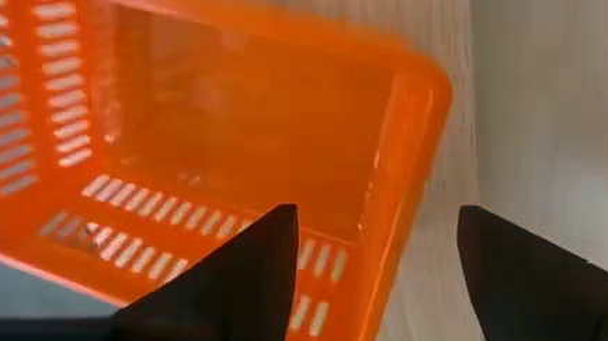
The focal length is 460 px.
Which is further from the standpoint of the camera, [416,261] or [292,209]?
[416,261]

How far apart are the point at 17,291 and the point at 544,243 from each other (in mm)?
2359

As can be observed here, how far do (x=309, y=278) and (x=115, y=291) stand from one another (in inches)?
2.72

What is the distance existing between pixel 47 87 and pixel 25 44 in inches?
0.67

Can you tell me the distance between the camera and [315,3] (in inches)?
5.98

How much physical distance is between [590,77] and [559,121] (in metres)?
0.021

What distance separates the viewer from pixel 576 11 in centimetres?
16.1

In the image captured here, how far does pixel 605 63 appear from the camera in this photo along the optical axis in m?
0.166

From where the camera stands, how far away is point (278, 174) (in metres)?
0.194

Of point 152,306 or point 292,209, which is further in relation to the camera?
point 292,209

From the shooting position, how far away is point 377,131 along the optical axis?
17.1 cm

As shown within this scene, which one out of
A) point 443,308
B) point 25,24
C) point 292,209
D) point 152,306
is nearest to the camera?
point 152,306

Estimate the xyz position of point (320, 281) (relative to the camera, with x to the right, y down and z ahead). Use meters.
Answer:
(0.007, 0.044, 0.182)

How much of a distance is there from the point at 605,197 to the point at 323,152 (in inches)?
4.98

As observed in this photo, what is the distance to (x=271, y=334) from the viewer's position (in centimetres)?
8.2

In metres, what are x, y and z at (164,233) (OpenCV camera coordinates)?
(-0.053, 0.024, 0.182)

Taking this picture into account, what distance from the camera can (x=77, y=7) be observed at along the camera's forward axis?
168mm

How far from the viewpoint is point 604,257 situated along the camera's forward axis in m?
0.204

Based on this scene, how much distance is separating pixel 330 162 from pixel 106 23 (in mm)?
102

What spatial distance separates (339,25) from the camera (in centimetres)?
13.3

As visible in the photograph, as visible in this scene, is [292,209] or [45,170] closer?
[292,209]

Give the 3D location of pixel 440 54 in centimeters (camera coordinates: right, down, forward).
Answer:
(4.5, -3.8, 14.4)

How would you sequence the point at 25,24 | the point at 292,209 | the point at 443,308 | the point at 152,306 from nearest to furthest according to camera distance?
1. the point at 152,306
2. the point at 292,209
3. the point at 25,24
4. the point at 443,308
